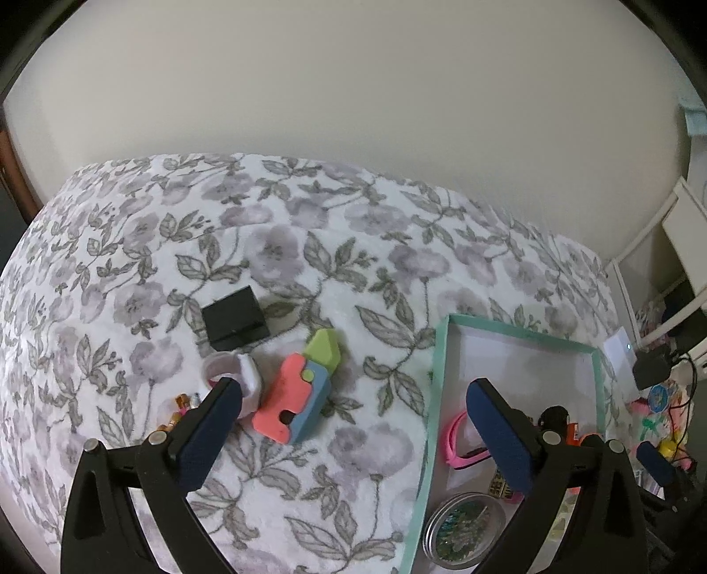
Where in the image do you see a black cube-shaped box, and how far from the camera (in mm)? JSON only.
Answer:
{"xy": [234, 315], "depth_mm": 211}

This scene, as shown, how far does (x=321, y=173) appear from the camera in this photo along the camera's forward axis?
14.00 inches

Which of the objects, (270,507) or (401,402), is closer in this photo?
(270,507)

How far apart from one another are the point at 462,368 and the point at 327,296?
0.146 metres

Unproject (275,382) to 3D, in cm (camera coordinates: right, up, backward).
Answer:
(-5.9, -6.0, -19.8)

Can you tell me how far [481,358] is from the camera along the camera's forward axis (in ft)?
0.794

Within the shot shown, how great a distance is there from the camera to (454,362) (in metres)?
0.238

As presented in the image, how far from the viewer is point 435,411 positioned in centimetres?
19.6

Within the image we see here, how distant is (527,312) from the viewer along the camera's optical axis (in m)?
0.281

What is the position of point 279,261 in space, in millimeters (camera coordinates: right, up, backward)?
(-75, 44, -273)

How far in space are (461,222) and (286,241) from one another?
0.233m

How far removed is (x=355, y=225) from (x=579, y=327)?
0.340 m

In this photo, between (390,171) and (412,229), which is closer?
(412,229)

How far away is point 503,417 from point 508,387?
0.624ft

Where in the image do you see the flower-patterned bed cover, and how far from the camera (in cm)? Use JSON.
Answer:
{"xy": [309, 247], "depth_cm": 28.2}

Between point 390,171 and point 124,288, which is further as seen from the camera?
point 390,171

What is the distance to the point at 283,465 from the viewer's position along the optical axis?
0.182 metres

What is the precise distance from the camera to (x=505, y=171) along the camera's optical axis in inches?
13.10

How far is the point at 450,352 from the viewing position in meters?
0.242
